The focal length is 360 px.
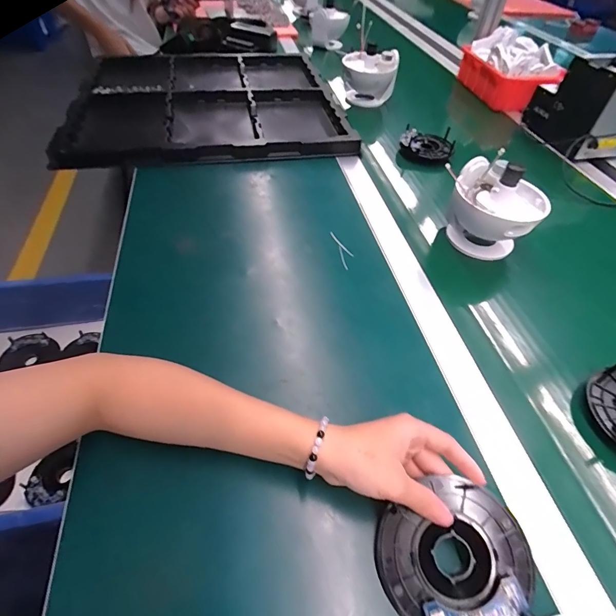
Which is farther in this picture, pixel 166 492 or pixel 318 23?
pixel 318 23

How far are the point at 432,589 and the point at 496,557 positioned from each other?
49 mm

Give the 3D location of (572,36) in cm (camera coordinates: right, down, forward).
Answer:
(98.4, -100.9, 135.7)

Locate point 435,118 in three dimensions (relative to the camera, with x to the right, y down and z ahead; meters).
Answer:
(0.360, -0.534, 1.030)

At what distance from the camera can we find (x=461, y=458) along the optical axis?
0.282 metres

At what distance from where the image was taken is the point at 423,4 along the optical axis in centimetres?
212.7

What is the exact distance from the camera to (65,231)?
95.2 centimetres

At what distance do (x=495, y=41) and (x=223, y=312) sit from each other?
943 millimetres

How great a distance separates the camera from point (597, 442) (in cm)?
34.8

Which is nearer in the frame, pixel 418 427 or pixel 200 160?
pixel 418 427

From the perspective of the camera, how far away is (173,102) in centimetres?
73.1

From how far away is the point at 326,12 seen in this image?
1.007 meters

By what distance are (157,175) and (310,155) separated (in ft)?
0.865

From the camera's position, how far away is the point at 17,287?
65.4cm

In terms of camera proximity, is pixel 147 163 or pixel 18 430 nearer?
pixel 18 430

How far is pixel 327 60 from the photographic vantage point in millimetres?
1107

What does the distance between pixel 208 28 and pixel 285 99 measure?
34.7 cm

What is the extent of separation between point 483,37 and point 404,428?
3.481 feet

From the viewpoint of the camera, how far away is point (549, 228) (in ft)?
2.917

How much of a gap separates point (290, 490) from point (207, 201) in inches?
16.02

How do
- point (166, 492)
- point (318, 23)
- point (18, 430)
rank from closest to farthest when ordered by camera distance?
point (18, 430)
point (166, 492)
point (318, 23)

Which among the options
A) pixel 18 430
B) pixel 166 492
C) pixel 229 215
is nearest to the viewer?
pixel 18 430

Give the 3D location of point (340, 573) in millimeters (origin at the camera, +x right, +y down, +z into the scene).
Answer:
(24, 193, 266)
